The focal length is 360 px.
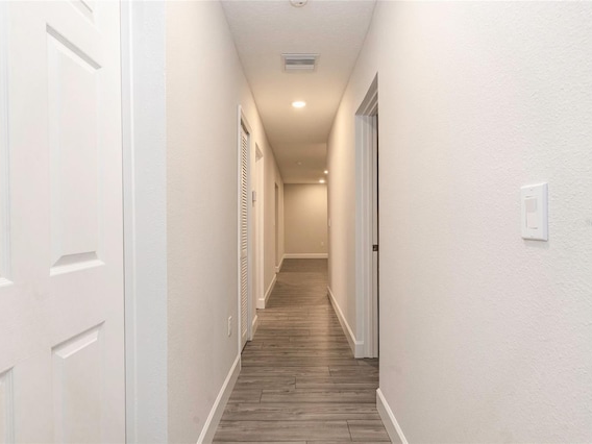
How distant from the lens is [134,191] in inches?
50.7

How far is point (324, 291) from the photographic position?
20.7 ft

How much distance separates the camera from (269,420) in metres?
2.11

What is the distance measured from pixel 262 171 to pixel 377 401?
323cm

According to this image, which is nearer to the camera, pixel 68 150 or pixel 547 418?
pixel 547 418

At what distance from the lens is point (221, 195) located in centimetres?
225

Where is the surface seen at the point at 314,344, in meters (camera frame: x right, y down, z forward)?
(0.18, 1.20, 3.51)

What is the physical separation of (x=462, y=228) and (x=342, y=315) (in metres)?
3.10

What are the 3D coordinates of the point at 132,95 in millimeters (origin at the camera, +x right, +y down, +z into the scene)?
(-589, -457, 1283)

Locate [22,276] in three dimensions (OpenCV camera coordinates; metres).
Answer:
(-0.63, 0.13, 0.82)

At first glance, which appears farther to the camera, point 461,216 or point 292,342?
point 292,342

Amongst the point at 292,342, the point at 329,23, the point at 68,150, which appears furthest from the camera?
the point at 292,342

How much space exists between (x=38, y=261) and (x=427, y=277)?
129cm

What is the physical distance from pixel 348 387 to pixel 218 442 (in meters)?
1.04

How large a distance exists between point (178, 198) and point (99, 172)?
1.13 ft

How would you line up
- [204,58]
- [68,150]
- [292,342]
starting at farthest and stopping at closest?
[292,342]
[204,58]
[68,150]

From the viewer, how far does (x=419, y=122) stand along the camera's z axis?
1.50 meters

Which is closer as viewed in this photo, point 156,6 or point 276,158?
point 156,6

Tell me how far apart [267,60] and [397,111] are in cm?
157

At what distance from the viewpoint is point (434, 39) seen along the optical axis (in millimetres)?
1335

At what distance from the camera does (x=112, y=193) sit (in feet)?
3.95

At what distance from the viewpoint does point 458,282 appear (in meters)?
1.17

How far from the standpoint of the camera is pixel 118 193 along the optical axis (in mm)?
1246
